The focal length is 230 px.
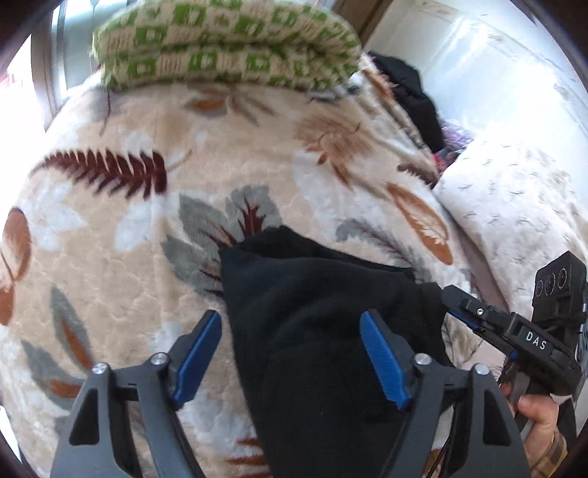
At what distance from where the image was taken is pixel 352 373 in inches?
4.63

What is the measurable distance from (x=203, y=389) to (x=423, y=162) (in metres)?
0.471

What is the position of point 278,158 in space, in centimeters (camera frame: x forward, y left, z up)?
(23.7, 1.4, 10.5)

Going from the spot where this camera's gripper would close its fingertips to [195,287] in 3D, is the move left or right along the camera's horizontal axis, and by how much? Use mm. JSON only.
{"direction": "left", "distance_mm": 69}

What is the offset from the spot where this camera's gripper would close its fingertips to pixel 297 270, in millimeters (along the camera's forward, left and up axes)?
(9, -4, 24)

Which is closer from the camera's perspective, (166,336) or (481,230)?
(166,336)

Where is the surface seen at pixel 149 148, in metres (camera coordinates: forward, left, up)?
(0.181, 0.146, 0.107)

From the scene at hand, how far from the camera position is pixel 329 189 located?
0.245 metres

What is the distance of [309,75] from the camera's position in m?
0.314

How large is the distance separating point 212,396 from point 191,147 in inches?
8.98

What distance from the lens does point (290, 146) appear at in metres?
0.253

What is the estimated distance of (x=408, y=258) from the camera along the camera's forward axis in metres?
0.246

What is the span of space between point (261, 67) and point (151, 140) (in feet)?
0.741

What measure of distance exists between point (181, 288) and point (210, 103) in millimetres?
245

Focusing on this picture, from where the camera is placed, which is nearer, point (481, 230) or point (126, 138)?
point (126, 138)

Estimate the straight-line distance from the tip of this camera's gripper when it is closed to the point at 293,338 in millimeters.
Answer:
17

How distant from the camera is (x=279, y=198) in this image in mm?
215

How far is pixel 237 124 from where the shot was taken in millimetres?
241

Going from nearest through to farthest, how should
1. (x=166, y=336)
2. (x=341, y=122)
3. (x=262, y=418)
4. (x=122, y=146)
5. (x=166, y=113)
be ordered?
(x=262, y=418) → (x=166, y=336) → (x=122, y=146) → (x=166, y=113) → (x=341, y=122)

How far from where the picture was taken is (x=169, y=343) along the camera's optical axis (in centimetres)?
12.8

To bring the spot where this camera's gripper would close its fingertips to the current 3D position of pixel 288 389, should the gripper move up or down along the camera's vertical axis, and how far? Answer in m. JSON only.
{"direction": "down", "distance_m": 0.040}

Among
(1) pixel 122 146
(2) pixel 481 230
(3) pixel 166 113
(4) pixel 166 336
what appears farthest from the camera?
(2) pixel 481 230

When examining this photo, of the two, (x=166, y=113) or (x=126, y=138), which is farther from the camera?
(x=166, y=113)

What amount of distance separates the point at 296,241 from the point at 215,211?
0.076 meters

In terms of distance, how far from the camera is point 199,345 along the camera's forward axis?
0.269 ft

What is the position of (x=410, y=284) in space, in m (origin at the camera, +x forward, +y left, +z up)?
(0.158, -0.094, -0.026)
